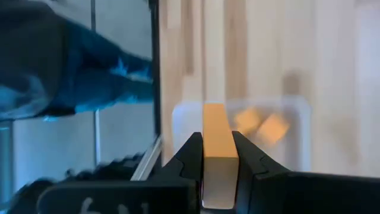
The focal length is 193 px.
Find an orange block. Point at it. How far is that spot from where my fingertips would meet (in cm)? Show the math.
Where the fingertips would meet: at (210, 141), depth ≈ 10.9 cm
Orange block: at (219, 152), depth ≈ 8.0 cm
Forward = object depth - fingertip depth = 8.0 - 10.9 = -2.9 cm
Right of the fingertips ≈ 0.1 cm
Down from the fingertips ≈ 0.0 cm
Total distance = √(forward² + right² + down²) = √((-2.9)² + 0.1² + 0.0²) = 2.9 cm
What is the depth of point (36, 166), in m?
2.003
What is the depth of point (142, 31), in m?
1.584
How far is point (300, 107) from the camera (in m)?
0.274
